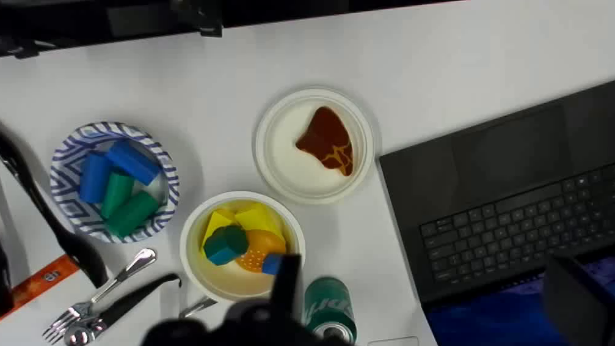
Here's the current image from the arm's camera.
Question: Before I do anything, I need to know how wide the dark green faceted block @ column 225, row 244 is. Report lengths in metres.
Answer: That'd be about 0.056 metres.

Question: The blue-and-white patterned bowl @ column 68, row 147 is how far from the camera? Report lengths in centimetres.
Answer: Close to 52.6 centimetres.

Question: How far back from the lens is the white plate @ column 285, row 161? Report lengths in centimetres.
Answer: It's 59.3 centimetres away.

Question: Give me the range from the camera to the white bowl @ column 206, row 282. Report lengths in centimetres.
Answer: The white bowl @ column 206, row 282 sits about 58.5 centimetres away.

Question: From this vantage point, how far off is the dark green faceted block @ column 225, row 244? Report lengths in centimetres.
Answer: About 54.6 centimetres.

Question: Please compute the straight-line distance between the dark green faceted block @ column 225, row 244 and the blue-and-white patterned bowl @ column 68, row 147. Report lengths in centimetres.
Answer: I'd say 21.4 centimetres.

